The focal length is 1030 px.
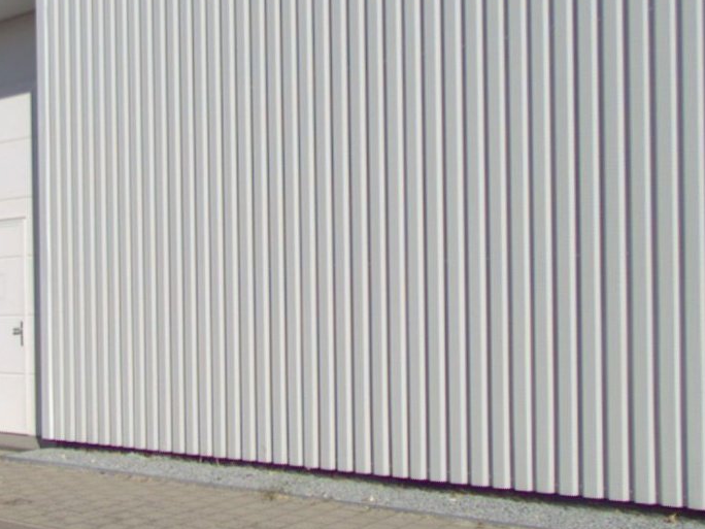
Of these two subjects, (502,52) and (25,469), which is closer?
(502,52)

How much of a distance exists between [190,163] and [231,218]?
641mm

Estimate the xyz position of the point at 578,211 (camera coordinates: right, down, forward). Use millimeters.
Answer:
(1352, -310, 6654)

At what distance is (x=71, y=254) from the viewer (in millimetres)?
9095

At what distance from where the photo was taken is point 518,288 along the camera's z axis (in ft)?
22.5

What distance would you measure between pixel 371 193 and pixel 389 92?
0.69 m

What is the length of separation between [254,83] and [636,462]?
12.6ft

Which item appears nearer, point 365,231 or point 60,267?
point 365,231

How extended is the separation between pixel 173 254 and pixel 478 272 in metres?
2.69

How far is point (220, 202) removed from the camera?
26.8 feet

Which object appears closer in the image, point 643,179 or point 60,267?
point 643,179

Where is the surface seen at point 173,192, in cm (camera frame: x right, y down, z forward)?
(-149, -58, 843)

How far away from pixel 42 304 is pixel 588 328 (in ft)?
16.5

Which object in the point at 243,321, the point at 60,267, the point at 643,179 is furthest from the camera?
the point at 60,267

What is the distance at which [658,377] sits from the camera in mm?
6344

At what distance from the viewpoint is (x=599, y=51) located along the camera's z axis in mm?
6591

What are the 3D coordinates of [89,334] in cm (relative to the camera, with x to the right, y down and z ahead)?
(-234, 60, 891)

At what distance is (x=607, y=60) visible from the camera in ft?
21.7

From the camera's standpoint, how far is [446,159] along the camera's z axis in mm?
7130

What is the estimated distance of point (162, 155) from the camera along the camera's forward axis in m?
8.50

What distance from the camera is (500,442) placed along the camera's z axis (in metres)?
6.93

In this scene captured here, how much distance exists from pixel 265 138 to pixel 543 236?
232cm

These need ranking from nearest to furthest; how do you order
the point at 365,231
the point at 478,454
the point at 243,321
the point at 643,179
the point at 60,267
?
the point at 643,179 → the point at 478,454 → the point at 365,231 → the point at 243,321 → the point at 60,267
